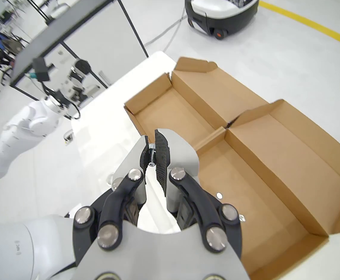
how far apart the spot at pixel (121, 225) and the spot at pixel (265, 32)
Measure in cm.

Around 196.8 centimeters.

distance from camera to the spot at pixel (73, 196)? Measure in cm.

Around 136.8 centimeters.

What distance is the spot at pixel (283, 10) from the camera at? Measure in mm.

Around 1387 millimeters.

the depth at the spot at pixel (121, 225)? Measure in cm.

Around 6.1 centimeters.

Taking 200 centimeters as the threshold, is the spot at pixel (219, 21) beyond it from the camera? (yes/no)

No.

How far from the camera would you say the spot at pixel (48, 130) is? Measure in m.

Around 0.461 meters.

